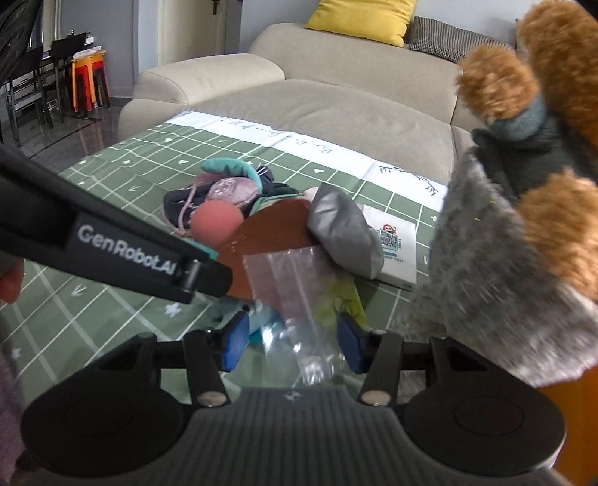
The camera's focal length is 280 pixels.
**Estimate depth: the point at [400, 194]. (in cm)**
39.0 centimetres

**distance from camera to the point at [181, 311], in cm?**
21.5 centimetres

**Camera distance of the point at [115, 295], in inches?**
8.5 inches

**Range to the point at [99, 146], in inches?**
55.3 inches

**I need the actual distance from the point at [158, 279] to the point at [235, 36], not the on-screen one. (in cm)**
302.8 centimetres

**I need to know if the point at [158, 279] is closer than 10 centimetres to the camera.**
yes

